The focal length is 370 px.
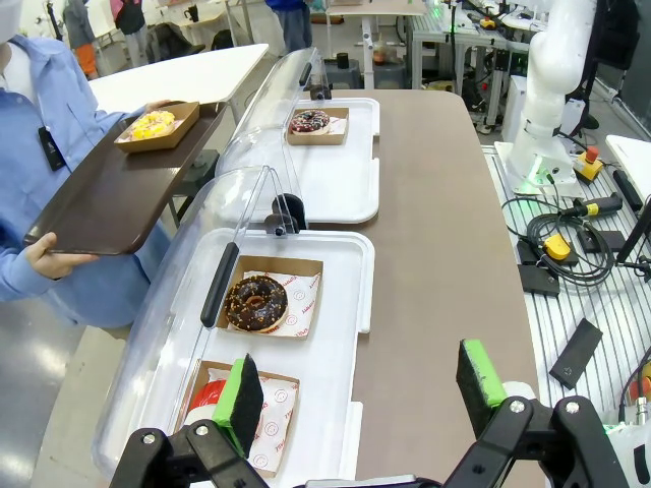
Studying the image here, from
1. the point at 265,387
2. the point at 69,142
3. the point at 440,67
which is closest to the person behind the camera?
the point at 265,387

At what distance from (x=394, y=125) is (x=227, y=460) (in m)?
0.879

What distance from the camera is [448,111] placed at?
35.15 inches

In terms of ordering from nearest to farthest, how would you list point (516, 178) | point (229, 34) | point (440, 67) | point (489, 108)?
point (516, 178) < point (489, 108) < point (440, 67) < point (229, 34)

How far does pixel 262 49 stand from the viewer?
1385mm

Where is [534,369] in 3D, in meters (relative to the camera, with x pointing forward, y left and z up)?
(0.439, -0.293, -0.169)

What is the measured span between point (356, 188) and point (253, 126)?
23.6 cm

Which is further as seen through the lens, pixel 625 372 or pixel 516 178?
pixel 516 178

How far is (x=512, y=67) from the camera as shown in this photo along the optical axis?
1.949m

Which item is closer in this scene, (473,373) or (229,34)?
(473,373)

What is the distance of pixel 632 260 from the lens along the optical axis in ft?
2.251

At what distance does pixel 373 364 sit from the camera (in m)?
0.478

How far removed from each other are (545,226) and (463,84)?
185.7cm

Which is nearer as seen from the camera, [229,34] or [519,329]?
[519,329]

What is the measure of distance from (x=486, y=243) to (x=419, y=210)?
138mm

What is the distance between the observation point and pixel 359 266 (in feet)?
1.887

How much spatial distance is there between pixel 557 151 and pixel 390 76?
1.703 meters

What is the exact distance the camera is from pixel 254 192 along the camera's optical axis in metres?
0.462

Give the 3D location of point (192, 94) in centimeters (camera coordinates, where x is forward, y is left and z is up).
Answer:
(114.9, 46.2, 54.2)

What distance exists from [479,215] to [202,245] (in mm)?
505

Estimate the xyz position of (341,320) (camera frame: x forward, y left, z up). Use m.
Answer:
(0.518, -0.023, -0.102)

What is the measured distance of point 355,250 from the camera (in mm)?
594

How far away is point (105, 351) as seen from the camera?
4.767 feet
